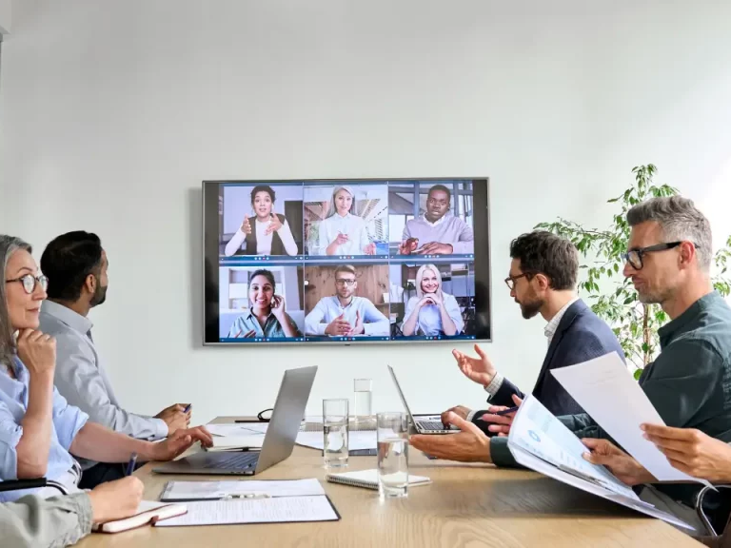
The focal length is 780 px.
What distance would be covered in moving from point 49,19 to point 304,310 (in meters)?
2.31

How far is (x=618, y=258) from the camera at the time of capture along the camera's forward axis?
4145mm

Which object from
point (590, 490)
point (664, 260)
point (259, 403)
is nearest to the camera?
point (590, 490)

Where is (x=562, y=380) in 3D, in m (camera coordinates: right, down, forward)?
(0.36, 0.20, 1.45)

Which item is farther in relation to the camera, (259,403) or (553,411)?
(259,403)

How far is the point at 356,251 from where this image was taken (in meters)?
4.39

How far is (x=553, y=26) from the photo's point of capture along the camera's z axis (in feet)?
14.9

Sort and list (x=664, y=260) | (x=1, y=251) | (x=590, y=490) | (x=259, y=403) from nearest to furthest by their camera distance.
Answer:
1. (x=590, y=490)
2. (x=1, y=251)
3. (x=664, y=260)
4. (x=259, y=403)

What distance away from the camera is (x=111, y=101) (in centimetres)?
451

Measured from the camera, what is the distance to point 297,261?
14.3 feet

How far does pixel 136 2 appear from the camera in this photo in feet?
15.0

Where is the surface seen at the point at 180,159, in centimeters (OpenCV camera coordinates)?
(-107, -66, 447)

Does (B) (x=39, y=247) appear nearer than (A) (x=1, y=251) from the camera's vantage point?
No

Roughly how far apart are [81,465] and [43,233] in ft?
8.00

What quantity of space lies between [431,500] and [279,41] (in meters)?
3.59

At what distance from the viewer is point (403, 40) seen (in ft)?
14.9

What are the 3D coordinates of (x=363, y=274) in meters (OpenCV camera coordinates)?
(-0.01, 0.00, 4.38)

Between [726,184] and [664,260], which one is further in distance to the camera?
[726,184]

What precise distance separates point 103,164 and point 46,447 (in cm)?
309

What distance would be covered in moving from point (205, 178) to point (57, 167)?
87 cm

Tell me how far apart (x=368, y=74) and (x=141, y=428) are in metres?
2.73

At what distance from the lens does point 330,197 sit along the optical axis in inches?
173

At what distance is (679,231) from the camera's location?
7.24 ft
